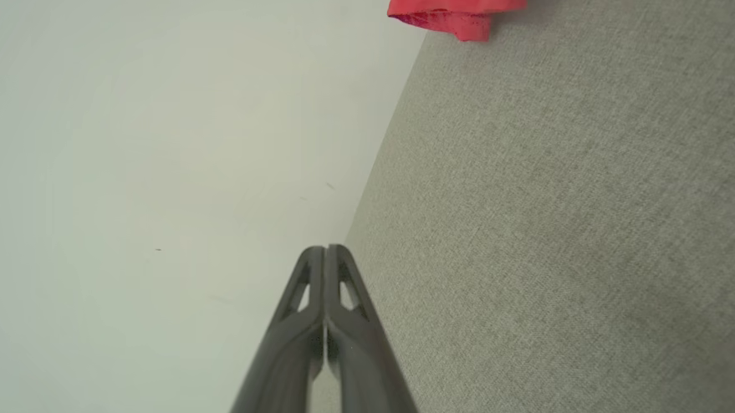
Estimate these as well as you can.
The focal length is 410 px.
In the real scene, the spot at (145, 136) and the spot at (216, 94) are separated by 0.125 metres, point to point.
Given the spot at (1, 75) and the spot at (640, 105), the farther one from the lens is the spot at (1, 75).
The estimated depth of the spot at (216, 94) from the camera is 0.567 metres.
